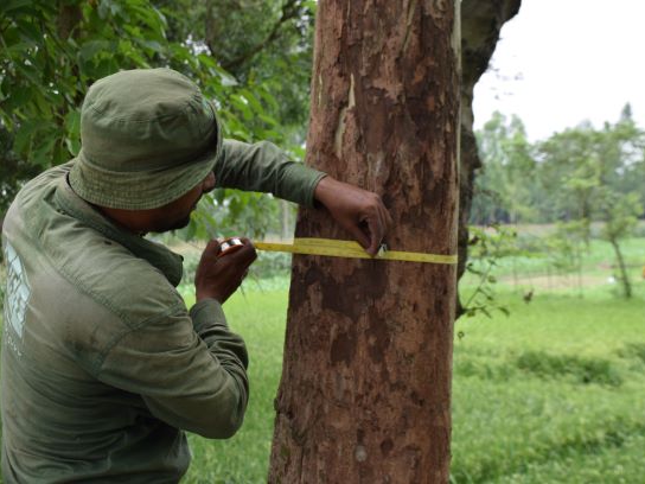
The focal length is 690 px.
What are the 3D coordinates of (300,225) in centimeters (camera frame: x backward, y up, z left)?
(-169, 4, 5)

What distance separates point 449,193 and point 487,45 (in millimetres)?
2676

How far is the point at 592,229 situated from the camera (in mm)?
17516

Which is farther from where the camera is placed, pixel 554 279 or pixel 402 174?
pixel 554 279

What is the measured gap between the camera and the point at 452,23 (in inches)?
63.0

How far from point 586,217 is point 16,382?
17367mm

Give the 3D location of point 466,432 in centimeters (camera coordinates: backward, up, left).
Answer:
(-526, -145, -110)

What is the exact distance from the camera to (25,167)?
634cm

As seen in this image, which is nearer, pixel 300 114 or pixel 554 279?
pixel 300 114

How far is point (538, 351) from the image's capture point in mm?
8922

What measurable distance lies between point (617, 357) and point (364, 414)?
8368mm

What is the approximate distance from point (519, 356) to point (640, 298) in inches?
346

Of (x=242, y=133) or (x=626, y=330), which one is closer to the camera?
(x=242, y=133)

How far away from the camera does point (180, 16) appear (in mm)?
7043

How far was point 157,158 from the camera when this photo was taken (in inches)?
50.1

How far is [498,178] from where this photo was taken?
36.7 m

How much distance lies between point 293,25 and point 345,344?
20.7ft

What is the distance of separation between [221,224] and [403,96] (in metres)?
2.30

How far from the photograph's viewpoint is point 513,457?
15.5 ft

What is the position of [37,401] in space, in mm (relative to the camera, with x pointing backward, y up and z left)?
(-1418, -327, 585)

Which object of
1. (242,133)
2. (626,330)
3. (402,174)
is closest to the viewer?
(402,174)

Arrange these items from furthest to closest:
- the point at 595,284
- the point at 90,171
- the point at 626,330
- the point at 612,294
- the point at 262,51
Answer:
the point at 595,284 > the point at 612,294 > the point at 626,330 > the point at 262,51 > the point at 90,171

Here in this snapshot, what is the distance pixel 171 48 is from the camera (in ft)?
10.1
